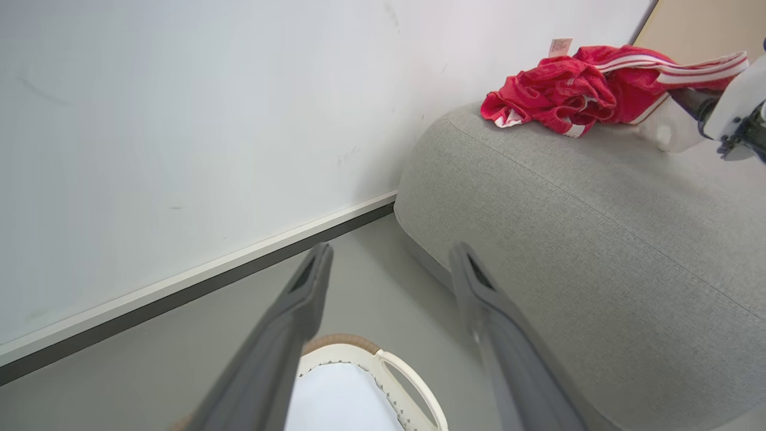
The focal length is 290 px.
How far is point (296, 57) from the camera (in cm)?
38.8
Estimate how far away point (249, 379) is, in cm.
6.0
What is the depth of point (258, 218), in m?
0.514
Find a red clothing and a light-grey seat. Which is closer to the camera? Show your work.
Red clothing: at (605, 85), depth ≈ 37.4 cm
Light-grey seat: at (613, 226), depth ≈ 33.7 cm
Comparison: 33.7 < 37.4
Closer: light-grey seat
